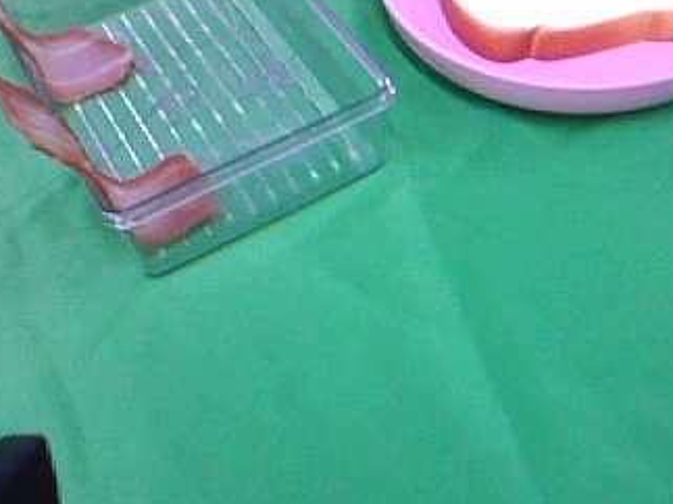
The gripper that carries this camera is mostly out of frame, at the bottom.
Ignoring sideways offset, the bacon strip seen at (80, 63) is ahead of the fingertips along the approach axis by 41.5 centimeters.
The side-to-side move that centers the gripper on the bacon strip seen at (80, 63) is 15.4 centimeters to the left.
